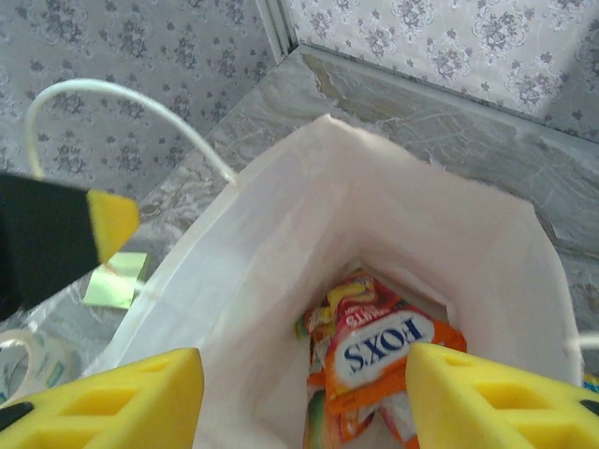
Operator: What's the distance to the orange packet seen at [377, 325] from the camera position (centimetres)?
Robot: ~31.3 cm
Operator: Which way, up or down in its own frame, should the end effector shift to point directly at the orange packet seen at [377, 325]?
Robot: down
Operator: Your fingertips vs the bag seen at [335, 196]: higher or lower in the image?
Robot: lower
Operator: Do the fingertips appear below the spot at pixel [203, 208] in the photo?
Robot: yes
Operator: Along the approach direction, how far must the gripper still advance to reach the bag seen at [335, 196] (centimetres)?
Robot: ~17.9 cm
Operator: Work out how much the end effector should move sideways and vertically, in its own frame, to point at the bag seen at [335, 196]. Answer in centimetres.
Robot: right: 2.5 cm, down: 2.3 cm
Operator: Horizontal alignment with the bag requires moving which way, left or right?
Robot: right
